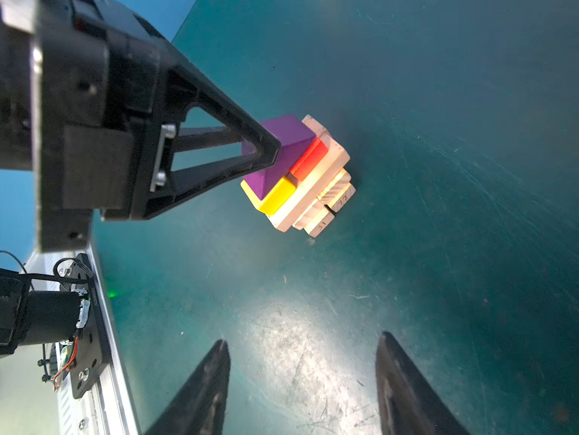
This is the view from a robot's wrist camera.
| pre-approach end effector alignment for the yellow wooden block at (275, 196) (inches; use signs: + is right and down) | (-0.4, -0.5) |
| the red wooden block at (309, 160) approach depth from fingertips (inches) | 4.4 |
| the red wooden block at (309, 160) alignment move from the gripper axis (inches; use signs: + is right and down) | (+0.6, -1.3) |
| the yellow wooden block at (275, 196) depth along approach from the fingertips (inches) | 4.1 |
